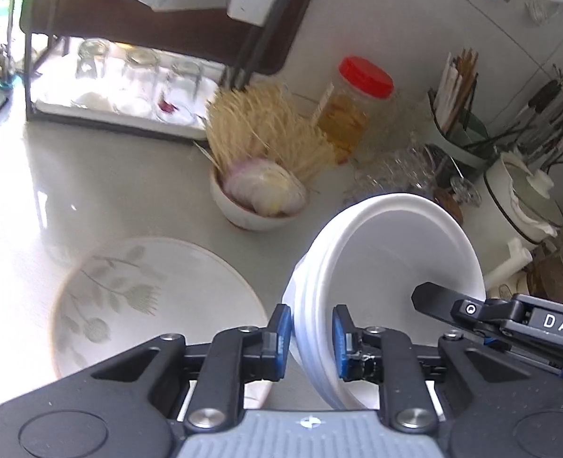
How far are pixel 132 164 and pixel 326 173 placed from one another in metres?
0.303

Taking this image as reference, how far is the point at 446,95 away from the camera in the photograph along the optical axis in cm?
48.9

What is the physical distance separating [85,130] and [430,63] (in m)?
0.562

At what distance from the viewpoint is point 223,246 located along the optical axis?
39.9 centimetres

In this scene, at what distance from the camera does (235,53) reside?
0.394m

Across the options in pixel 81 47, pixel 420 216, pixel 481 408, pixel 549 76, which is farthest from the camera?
pixel 549 76

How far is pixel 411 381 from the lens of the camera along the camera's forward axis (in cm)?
7.1

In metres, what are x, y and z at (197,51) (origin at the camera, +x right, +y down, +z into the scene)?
(-0.108, -0.220, 0.392)

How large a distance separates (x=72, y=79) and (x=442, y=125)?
1.925 ft

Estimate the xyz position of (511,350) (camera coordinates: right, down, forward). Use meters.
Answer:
(0.117, 0.063, 0.145)

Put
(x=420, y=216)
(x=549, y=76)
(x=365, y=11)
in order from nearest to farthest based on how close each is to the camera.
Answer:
(x=420, y=216) < (x=365, y=11) < (x=549, y=76)

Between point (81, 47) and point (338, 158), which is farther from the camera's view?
point (338, 158)

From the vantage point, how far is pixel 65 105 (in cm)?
39.4

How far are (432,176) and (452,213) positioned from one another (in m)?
0.086

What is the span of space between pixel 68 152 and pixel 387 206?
39.0 cm

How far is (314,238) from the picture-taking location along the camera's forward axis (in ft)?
1.531

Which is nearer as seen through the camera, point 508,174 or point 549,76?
point 508,174

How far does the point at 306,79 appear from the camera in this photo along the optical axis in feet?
1.844

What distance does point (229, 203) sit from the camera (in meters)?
0.356

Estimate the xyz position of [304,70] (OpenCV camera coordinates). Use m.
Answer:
(0.035, -0.265, 0.551)

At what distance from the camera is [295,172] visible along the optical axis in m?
0.392

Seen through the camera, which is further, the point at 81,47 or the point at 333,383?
the point at 81,47

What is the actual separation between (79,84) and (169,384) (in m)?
0.498
